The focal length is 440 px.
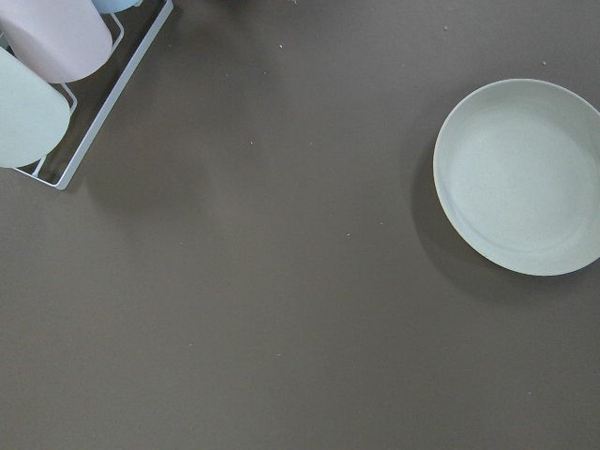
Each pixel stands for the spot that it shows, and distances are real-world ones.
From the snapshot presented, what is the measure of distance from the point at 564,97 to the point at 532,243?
6.27 inches

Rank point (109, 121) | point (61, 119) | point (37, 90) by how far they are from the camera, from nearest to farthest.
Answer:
point (37, 90), point (61, 119), point (109, 121)

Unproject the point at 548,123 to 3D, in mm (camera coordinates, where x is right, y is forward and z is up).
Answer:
(263, 460, 110)

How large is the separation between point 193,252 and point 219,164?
0.300 feet

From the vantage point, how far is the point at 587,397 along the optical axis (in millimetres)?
418

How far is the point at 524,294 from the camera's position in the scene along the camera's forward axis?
43.2 cm

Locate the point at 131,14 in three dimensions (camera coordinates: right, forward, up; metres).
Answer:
(-0.175, 0.452, 0.221)

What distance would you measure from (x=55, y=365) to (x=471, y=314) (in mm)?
392

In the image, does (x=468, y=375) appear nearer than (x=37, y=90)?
No

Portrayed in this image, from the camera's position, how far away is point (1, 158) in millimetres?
329

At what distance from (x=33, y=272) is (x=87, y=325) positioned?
0.073 m

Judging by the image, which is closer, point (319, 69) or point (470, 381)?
point (470, 381)

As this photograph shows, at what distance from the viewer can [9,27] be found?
30.0cm

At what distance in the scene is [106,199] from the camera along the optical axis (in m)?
0.423

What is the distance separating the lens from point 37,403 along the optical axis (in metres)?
0.388

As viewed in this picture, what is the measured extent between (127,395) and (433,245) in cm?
32.1

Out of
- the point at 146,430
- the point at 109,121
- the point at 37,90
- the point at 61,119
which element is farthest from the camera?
the point at 109,121

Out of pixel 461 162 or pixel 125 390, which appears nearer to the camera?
pixel 125 390

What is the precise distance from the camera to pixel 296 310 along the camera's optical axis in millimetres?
416

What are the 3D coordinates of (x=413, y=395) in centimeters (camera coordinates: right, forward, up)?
(10.6, 40.9, -15.7)

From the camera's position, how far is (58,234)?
415mm

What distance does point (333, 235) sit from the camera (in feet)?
1.412

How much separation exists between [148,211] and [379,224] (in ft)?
0.744
